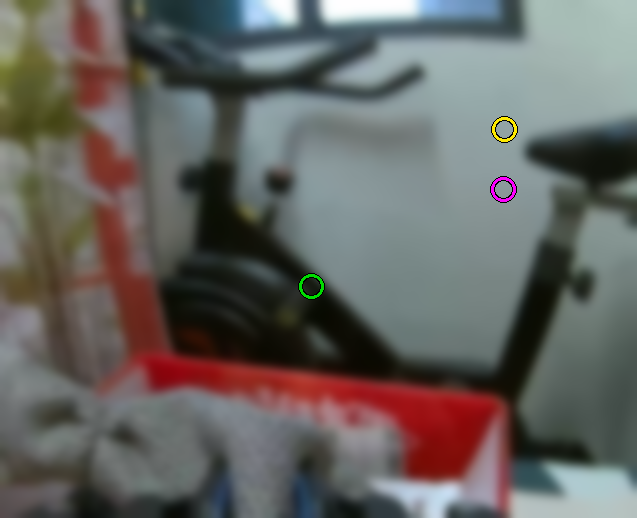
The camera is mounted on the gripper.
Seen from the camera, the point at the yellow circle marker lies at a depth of 98.0 centimeters.
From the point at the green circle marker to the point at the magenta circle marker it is 45.7 centimeters.
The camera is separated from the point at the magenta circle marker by 100.9 centimeters.
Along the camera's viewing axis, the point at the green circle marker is 90.2 centimeters out.
